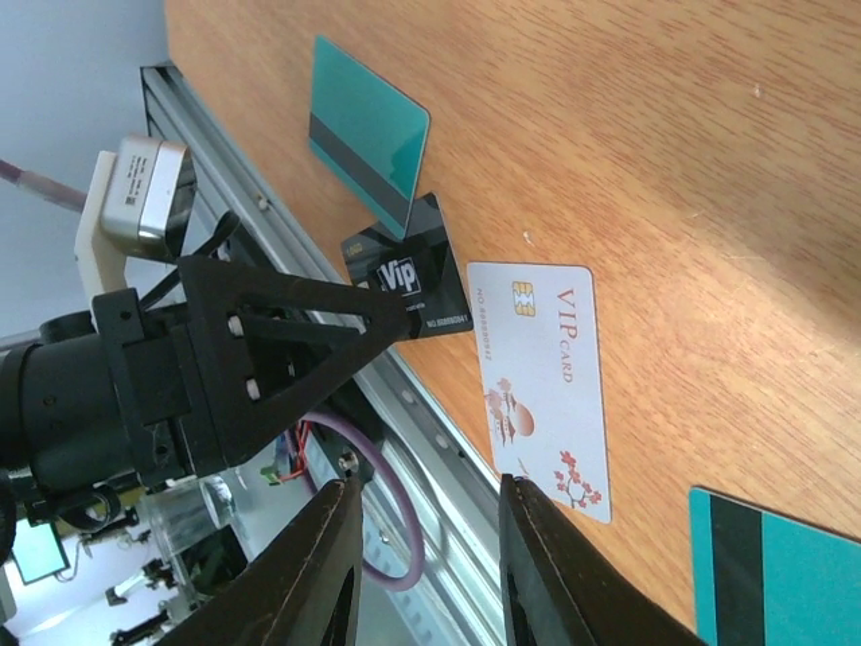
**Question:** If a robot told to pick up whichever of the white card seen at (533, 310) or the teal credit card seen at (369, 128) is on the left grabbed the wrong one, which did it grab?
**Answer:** The white card.

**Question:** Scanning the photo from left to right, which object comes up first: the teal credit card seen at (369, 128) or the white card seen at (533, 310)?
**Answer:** The teal credit card.

